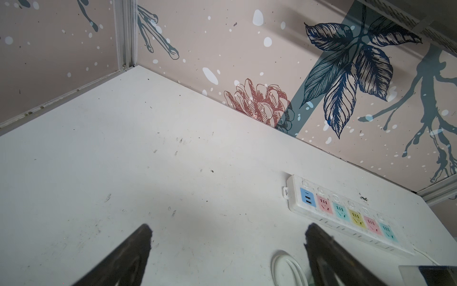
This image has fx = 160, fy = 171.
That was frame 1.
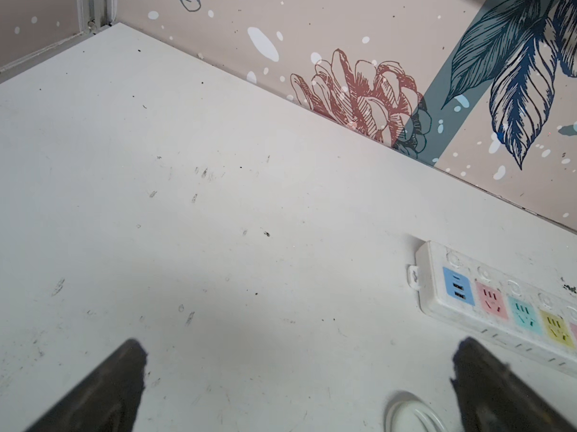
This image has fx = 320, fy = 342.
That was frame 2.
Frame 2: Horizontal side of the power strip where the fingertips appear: left
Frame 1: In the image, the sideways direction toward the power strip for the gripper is right.
